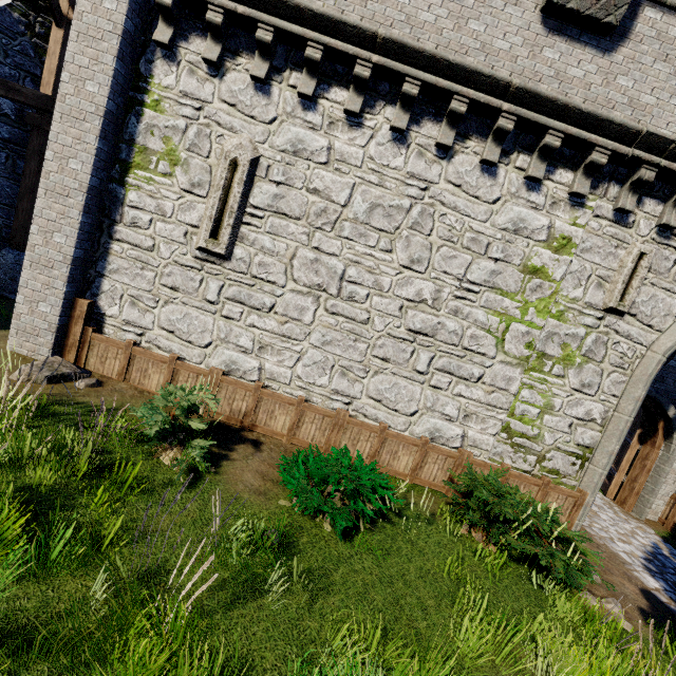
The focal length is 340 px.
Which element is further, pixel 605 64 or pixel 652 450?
pixel 652 450

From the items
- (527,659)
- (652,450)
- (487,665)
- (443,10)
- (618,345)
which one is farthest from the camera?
(652,450)

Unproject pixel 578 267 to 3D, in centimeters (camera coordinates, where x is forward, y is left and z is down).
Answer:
(735, -523, -153)

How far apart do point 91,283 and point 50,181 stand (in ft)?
6.90

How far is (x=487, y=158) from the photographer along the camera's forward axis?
22.7 feet

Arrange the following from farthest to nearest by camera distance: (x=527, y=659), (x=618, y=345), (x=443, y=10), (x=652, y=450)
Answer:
(x=652, y=450) > (x=618, y=345) > (x=443, y=10) > (x=527, y=659)

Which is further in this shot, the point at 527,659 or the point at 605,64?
the point at 605,64

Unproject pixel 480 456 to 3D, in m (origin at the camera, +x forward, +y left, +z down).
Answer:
(8.02, -3.37, 2.82)

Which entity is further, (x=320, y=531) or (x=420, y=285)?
(x=420, y=285)

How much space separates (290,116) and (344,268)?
3.31 meters

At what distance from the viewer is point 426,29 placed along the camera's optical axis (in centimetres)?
633

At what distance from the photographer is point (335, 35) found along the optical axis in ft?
21.2

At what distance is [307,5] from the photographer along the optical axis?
625 centimetres

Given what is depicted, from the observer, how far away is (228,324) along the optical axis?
7.66 meters

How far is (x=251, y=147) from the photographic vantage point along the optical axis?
7.07 metres

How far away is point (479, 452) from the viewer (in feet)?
26.2

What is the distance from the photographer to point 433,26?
6324 mm

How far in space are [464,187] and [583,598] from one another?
7679mm

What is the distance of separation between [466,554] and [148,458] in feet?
18.9

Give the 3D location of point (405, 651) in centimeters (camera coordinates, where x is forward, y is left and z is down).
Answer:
(365, -72, 338)

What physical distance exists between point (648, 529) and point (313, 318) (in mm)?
11707

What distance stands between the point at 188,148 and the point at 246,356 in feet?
15.1

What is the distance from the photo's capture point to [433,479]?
26.0 feet
